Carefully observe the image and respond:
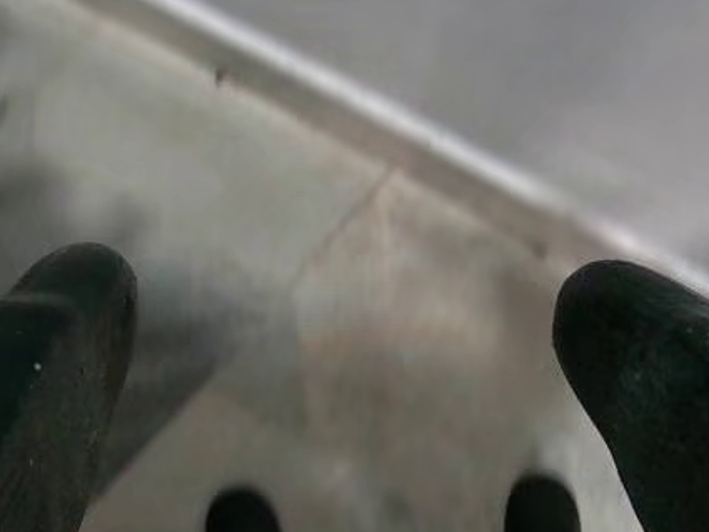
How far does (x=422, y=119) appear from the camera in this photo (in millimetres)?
624

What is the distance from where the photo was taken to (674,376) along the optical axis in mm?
78

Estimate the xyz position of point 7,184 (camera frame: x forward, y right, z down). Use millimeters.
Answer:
(764, -407, -95)

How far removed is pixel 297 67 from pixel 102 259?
571mm

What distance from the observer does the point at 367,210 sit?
69.7 cm

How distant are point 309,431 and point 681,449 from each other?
0.613 meters

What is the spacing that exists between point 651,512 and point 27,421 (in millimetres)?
71

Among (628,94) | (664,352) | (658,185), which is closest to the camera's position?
(664,352)

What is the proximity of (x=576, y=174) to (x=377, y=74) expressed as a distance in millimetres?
193

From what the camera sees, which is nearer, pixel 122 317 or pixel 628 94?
pixel 122 317

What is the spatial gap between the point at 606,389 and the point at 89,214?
70.2 cm

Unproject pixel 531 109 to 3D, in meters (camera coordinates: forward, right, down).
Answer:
(0.541, 0.139, -0.124)

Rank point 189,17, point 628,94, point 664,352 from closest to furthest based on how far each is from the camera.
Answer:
point 664,352 < point 628,94 < point 189,17

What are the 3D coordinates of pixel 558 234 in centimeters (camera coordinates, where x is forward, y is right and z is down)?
(68.9, 20.1, -3.2)

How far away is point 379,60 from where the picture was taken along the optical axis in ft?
1.890

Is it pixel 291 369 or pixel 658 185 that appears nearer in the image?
pixel 658 185

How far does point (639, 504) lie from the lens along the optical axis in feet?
0.287

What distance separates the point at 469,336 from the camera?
0.709m

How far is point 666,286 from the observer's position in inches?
3.53

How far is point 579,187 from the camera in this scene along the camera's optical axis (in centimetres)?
61.4

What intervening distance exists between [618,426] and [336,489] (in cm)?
60.4

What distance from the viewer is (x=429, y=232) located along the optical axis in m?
0.719

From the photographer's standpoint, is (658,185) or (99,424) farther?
(658,185)
